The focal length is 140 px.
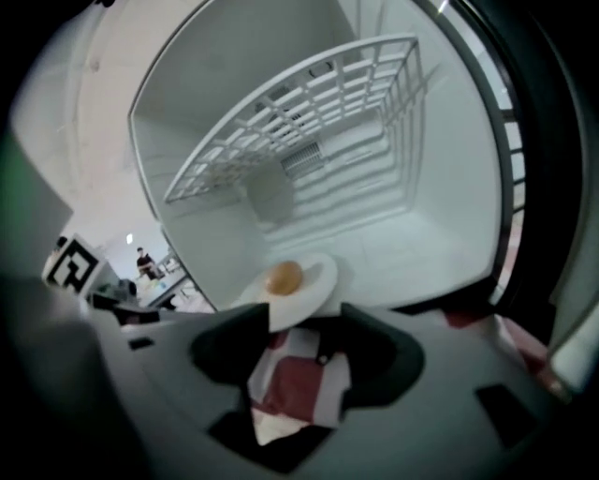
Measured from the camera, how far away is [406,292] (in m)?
0.111

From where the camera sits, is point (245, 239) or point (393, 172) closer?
point (393, 172)

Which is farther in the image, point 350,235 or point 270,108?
point 350,235

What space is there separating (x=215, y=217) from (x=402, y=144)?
1.136 feet

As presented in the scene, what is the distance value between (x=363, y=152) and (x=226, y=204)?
29.6 cm

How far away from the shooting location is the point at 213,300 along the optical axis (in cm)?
20.3

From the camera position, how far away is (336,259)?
215 mm

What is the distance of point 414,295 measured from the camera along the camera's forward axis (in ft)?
0.342

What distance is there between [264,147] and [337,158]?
13.9 centimetres

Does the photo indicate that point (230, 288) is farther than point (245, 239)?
No

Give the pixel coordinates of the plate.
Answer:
[317,281]

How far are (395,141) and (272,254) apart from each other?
34.9 centimetres

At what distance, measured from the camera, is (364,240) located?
224 millimetres

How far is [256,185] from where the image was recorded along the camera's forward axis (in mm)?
314

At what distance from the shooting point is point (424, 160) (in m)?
0.130

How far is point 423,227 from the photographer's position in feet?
0.559

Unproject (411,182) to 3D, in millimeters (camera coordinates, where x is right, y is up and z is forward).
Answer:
(177, 88, 189)

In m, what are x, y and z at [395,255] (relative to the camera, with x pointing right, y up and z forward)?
(0.115, -0.024, 0.158)
